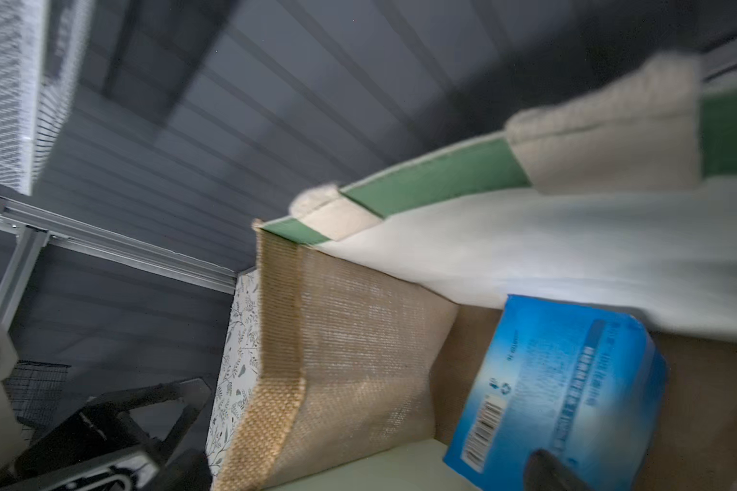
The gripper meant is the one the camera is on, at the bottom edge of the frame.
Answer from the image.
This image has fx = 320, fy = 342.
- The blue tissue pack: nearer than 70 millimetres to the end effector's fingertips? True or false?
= false
